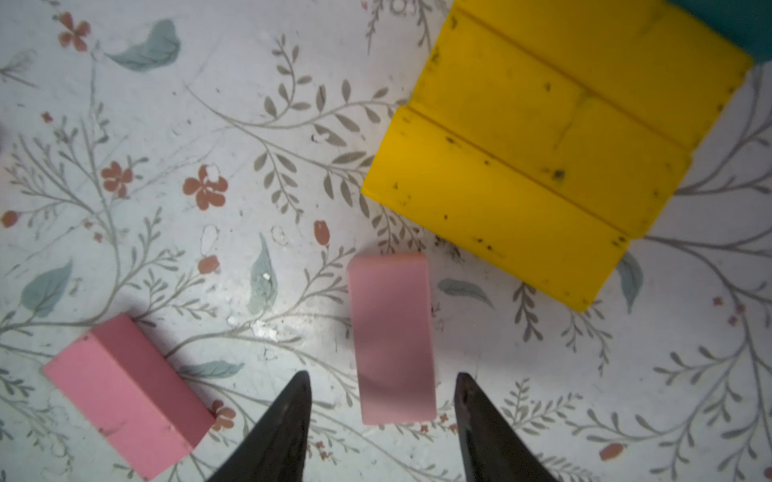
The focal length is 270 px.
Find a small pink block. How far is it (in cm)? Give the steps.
Position in the image: (111, 372)
Endpoints: (80, 338), (182, 457)
Apparent span = √((182 - 80)² + (457 - 338)²) = 157 px
Physical span ≈ 5.9 cm
Distance = focal length × physical span / apparent span = 270 × 5.9 / 157 = 10.1 cm
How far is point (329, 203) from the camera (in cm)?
10.7
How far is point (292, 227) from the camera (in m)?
0.11
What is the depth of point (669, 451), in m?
0.12
